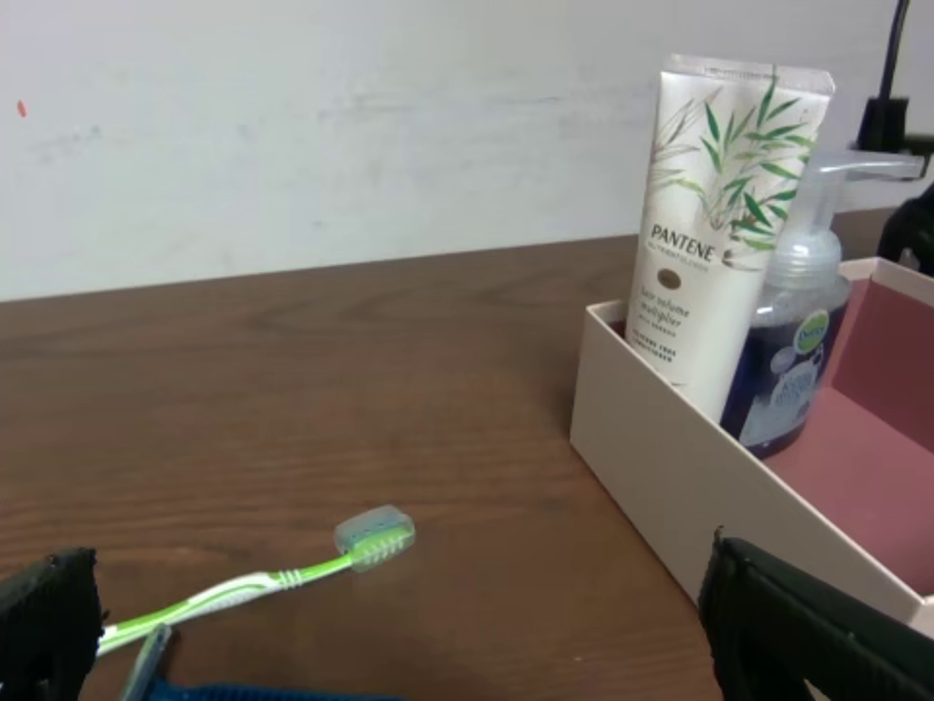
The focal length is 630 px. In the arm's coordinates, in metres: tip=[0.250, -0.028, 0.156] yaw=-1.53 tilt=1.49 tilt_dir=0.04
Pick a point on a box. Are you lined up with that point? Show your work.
Box: at (870, 505)
Spot straight below the gripper: below the picture
Offset right in the picture ≈ 0.247 m
Offset up in the picture ≈ 0.177 m
Picture right, in the arm's axes = (cos(yaw), sin(yaw)) = (cos(-1.53), sin(-1.53)) = (0.041, -0.999)
Picture up, in the arm's axes = (-sin(yaw), cos(yaw)) = (0.999, 0.041)
Move = offset right × picture right + offset up × picture up = 0.247 × (0.041, -0.999) + 0.177 × (0.999, 0.041) = (0.187, -0.239) m
New position = tip + move = (0.250, -0.028) + (0.187, -0.239) = (0.437, -0.267) m
Length of the move = √(0.187² + (-0.239)²) = 0.303 m
Lined up (within 0.02 m)? 0.303 ≥ 0.02, so no
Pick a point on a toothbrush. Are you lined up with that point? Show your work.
Toothbrush: at (376, 534)
Spot straight below the gripper: below the picture
Offset right in the picture ≈ -0.010 m
Offset up in the picture ≈ 0.163 m
Picture right, in the arm's axes = (cos(yaw), sin(yaw)) = (cos(-1.53), sin(-1.53)) = (0.041, -0.999)
Picture up, in the arm's axes = (-sin(yaw), cos(yaw)) = (0.999, 0.041)
Move = offset right × picture right + offset up × picture up = -0.010 × (0.041, -0.999) + 0.163 × (0.999, 0.041) = (0.162, 0.017) m
New position = tip + move = (0.250, -0.028) + (0.162, 0.017) = (0.412, -0.011) m
Length of the move = √(0.162² + 0.017²) = 0.163 m
Lined up (within 0.02 m)? 0.163 ≥ 0.02, so no
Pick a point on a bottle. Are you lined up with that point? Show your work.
Bottle: at (800, 310)
Spot straight below the gripper: below the picture
Offset right in the picture ≈ 0.197 m
Offset up in the picture ≈ 0.206 m
Picture right, in the arm's axes = (cos(yaw), sin(yaw)) = (cos(-1.53), sin(-1.53)) = (0.041, -0.999)
Picture up, in the arm's axes = (-sin(yaw), cos(yaw)) = (0.999, 0.041)
Move = offset right × picture right + offset up × picture up = 0.197 × (0.041, -0.999) + 0.206 × (0.999, 0.041) = (0.214, -0.188) m
New position = tip + move = (0.250, -0.028) + (0.214, -0.188) = (0.464, -0.216) m
Length of the move = √(0.214² + (-0.188)²) = 0.285 m
Lined up (within 0.02 m)? 0.285 ≥ 0.02, so no
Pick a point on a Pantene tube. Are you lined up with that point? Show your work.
Pantene tube: at (740, 113)
Spot straight below the gripper: below the picture
Offset right in the picture ≈ 0.135 m
Offset up in the picture ≈ 0.188 m
Picture right, in the arm's axes = (cos(yaw), sin(yaw)) = (cos(-1.53), sin(-1.53)) = (0.041, -0.999)
Picture up, in the arm's axes = (-sin(yaw), cos(yaw)) = (0.999, 0.041)
Move = offset right × picture right + offset up × picture up = 0.135 × (0.041, -0.999) + 0.188 × (0.999, 0.041) = (0.193, -0.127) m
New position = tip + move = (0.250, -0.028) + (0.193, -0.127) = (0.443, -0.155) m
Length of the move = √(0.193² + (-0.127)²) = 0.231 m
Lined up (within 0.02 m)? 0.231 ≥ 0.02, so no
